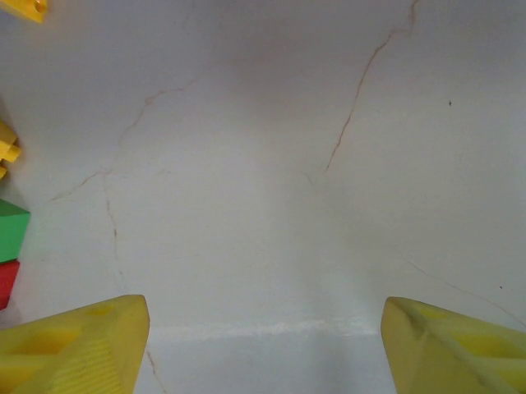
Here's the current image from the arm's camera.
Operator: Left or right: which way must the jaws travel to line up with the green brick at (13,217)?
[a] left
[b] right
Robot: a
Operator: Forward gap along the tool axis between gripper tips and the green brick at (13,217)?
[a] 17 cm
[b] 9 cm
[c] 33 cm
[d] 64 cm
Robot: b
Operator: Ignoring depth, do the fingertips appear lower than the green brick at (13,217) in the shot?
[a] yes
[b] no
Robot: a
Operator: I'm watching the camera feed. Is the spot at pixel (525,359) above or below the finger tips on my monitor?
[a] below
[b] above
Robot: a
